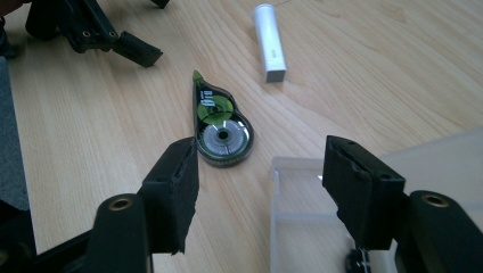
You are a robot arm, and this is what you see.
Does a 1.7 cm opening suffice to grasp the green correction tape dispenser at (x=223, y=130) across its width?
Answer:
nope
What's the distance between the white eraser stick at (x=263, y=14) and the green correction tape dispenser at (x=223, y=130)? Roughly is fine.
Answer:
14 cm
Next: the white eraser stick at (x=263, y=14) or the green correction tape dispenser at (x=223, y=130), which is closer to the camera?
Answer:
the green correction tape dispenser
